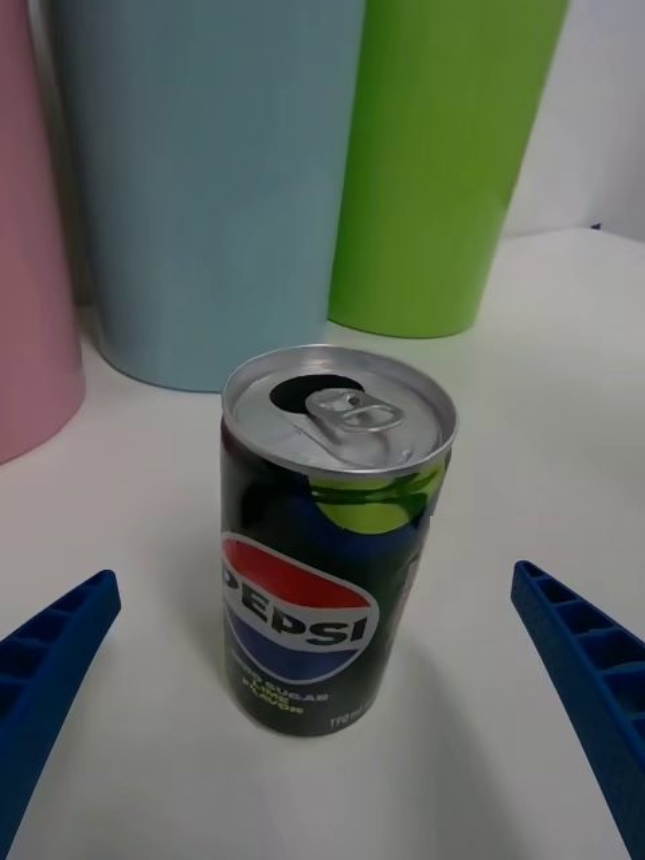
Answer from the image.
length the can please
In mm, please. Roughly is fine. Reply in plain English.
110 millimetres end to end.
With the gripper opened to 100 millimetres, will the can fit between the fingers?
Yep
